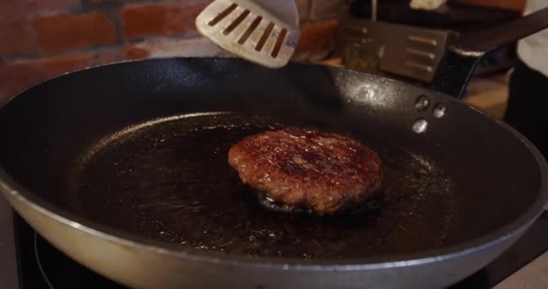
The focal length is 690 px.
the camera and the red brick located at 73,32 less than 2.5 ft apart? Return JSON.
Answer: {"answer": false}
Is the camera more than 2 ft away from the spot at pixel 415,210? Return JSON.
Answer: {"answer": true}
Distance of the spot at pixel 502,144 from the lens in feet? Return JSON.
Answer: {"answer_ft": 4.2}
